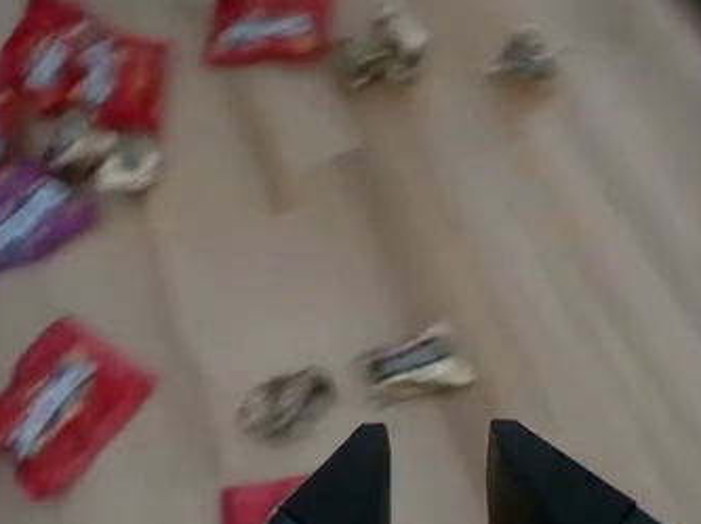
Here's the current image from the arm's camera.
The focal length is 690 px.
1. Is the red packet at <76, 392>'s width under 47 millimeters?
No.
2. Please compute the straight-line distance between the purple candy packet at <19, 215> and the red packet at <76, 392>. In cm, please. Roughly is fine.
12 centimeters.
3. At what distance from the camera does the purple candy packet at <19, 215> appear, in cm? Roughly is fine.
39 centimeters.
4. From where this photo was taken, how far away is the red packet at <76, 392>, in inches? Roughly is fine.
14 inches.
